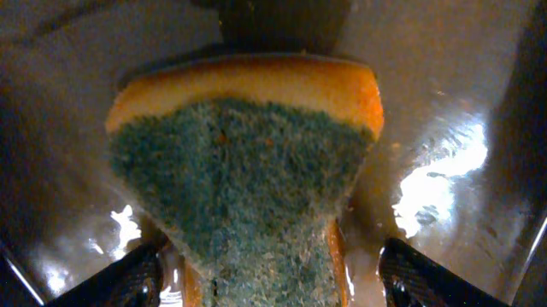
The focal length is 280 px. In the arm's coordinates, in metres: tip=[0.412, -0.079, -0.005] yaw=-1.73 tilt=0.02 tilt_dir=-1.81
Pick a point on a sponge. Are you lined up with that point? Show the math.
Sponge: pixel (244, 133)
Going straight down, the gripper lands at: (271, 252)
Gap right in the image ≈ -0.006 m
Gap up in the image ≈ 0.049 m
Image right, in the arm's axes = (cos(yaw), sin(yaw)) = (cos(-1.73), sin(-1.73)) = (-0.159, -0.987)
Image up, in the arm's axes = (-sin(yaw), cos(yaw)) = (0.987, -0.159)
Move = gap right × image right + gap up × image up = -0.006 × (-0.159, -0.987) + 0.049 × (0.987, -0.159) = (0.049, -0.002) m
Target = tip + move = (0.412, -0.079) + (0.049, -0.002) = (0.461, -0.081) m
Length of the move = √(0.049² + (-0.002)²) = 0.049 m
Lined up (within 0.02 m)? 0.049 ≥ 0.02, so no
